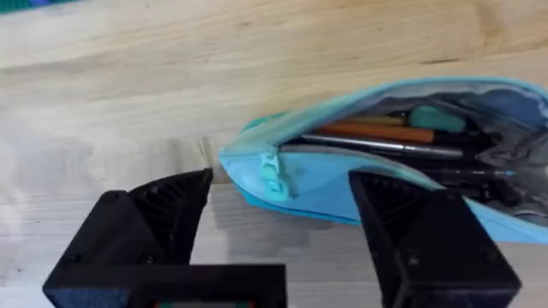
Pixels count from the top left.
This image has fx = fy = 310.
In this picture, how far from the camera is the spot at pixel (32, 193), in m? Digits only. 0.322
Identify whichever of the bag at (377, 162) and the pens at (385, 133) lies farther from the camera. pens
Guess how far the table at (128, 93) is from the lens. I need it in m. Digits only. 0.309
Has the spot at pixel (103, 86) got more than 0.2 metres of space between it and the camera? Yes
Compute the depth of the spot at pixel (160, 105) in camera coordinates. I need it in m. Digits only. 0.304
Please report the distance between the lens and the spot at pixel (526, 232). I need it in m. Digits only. 0.182
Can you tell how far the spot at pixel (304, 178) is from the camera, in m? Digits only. 0.187
